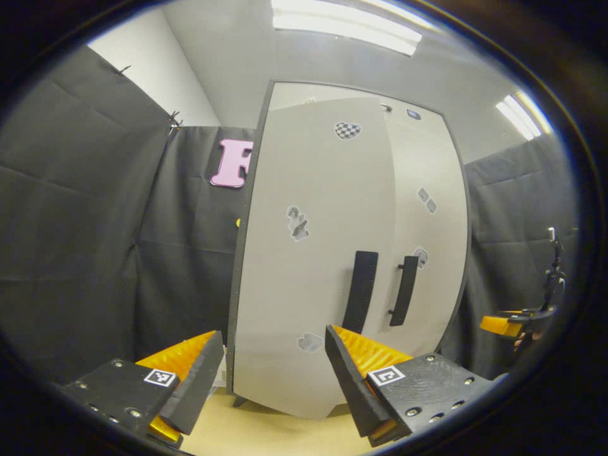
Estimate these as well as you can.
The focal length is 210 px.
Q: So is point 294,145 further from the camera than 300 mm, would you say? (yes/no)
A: yes
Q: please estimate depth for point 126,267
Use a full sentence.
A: Along the camera's viewing axis, point 126,267 is 712 mm out.
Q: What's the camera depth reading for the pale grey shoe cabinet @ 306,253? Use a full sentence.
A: The camera sees the pale grey shoe cabinet @ 306,253 at a depth of 369 mm.
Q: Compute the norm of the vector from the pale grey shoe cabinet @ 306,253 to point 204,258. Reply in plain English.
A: Straight-line distance, the pale grey shoe cabinet @ 306,253 to point 204,258: 764 mm.
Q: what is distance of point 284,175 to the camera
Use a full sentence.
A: In camera coordinates, point 284,175 has a depth of 396 mm.
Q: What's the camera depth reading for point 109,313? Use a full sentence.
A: Point 109,313 sits 527 mm from the camera.
